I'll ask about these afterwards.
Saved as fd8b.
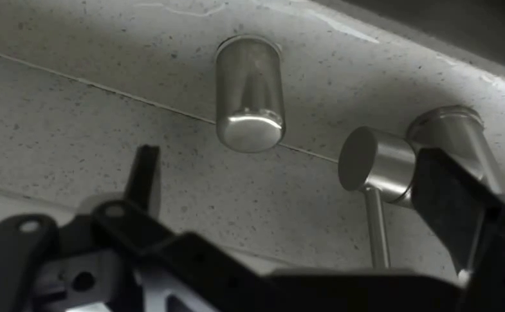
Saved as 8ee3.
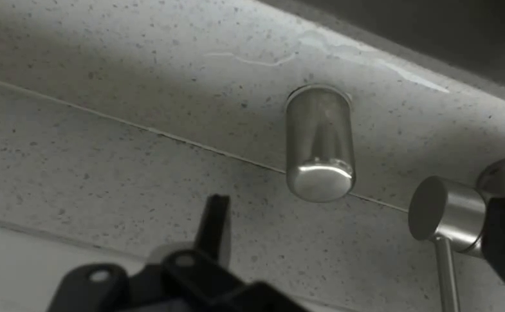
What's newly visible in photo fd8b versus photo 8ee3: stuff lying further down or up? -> Down.
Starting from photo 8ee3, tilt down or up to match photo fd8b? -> Down.
